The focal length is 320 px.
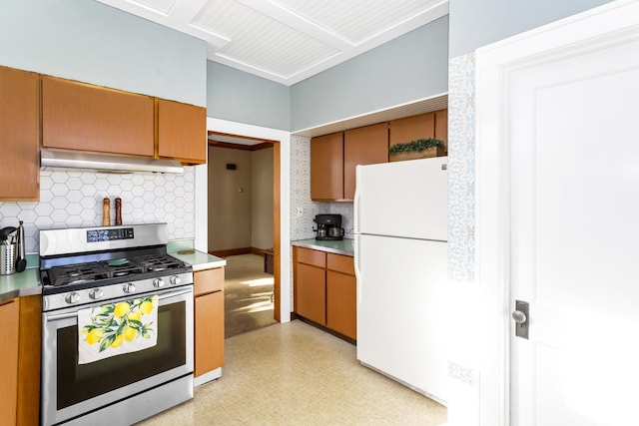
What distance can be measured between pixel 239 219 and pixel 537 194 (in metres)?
7.34

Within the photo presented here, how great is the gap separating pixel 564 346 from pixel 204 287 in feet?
7.19

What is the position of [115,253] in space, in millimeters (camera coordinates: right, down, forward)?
(-1531, 307, 2377)

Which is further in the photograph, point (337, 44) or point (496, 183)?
point (337, 44)

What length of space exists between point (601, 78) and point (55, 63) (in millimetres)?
3008

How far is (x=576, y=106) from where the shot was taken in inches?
53.6

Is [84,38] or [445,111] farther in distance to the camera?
[445,111]

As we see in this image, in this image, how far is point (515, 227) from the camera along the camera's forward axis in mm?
1536

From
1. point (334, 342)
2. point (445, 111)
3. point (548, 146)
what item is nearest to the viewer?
point (548, 146)

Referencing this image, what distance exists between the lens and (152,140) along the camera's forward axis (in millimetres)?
2350

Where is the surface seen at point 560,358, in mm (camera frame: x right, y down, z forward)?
(1079, 652, 1418)

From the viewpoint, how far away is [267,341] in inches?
127

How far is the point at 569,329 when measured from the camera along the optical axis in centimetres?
139

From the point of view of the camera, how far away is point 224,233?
7809mm

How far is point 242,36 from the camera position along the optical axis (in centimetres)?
268

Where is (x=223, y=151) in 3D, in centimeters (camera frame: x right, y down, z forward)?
(-236, -152, 776)

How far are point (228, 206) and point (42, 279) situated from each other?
614cm

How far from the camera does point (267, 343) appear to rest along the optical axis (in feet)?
10.5

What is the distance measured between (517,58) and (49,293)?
8.66 ft

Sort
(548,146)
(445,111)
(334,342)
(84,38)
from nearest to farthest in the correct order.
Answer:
(548,146)
(84,38)
(445,111)
(334,342)

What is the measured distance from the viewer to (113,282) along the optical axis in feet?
6.23

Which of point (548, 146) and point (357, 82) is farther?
point (357, 82)

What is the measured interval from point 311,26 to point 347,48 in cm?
51
